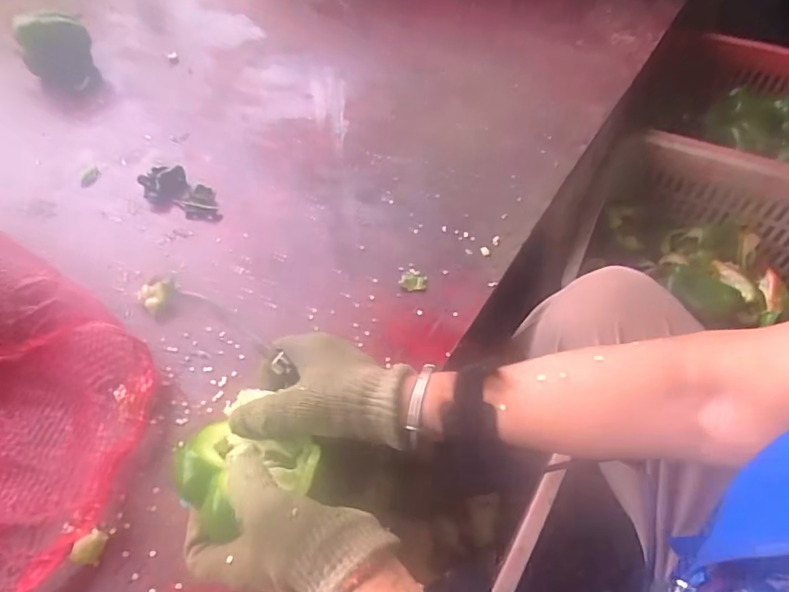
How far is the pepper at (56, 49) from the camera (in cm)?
67.7
